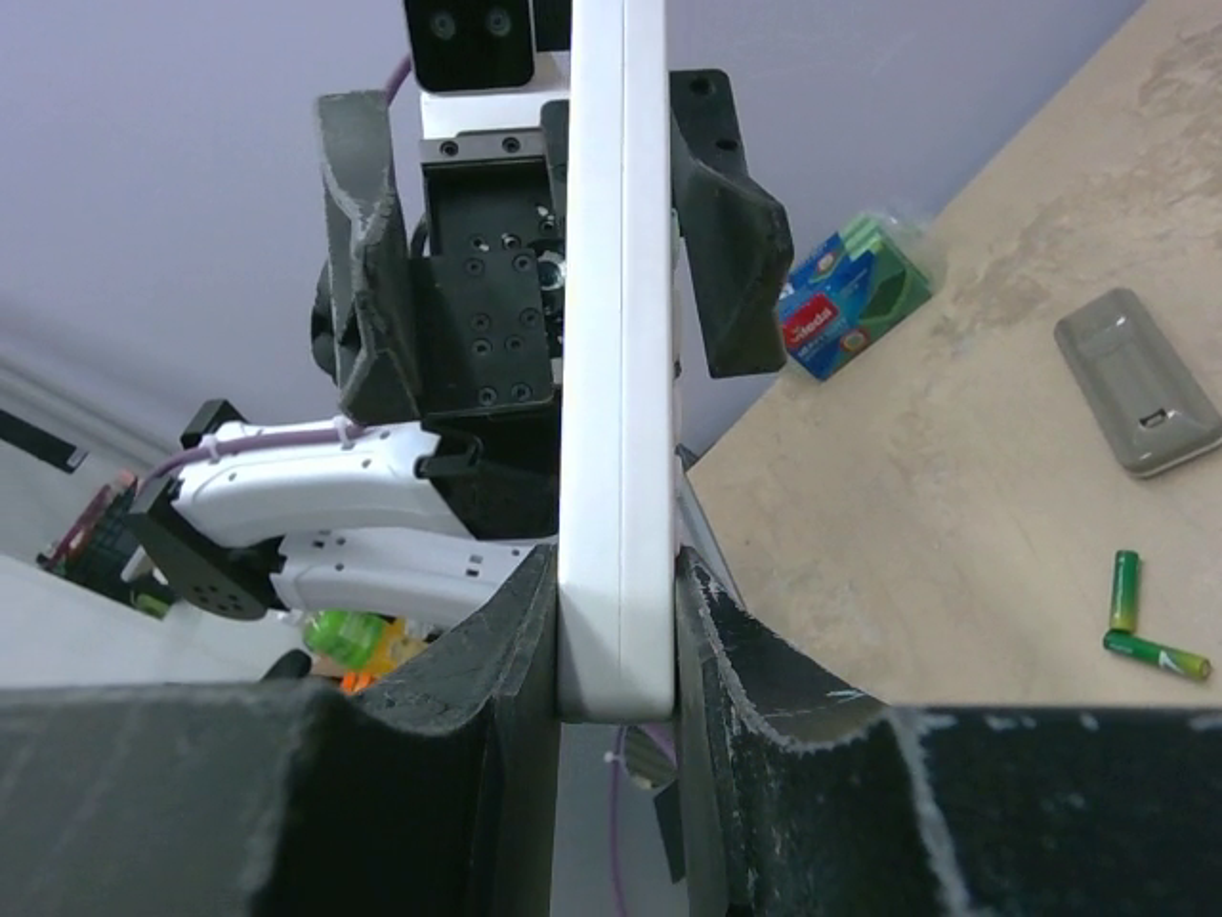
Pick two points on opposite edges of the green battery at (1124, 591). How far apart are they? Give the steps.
Real span ≈ 4.2 cm
Edges: (1122, 631), (1127, 550)
Span in pixels = √((1127 − 1122)² + (631 − 550)²) = 81 px
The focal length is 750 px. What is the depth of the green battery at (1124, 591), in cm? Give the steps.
Distance from the camera = focal length × real span ÷ span in pixels = 750 × 4.2 ÷ 81 = 38.9 cm
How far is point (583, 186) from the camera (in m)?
0.135
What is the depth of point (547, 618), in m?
0.108
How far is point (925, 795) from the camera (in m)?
0.033
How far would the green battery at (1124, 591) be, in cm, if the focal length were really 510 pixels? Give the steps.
Distance from the camera = focal length × real span ÷ span in pixels = 510 × 4.2 ÷ 81 = 26.4 cm
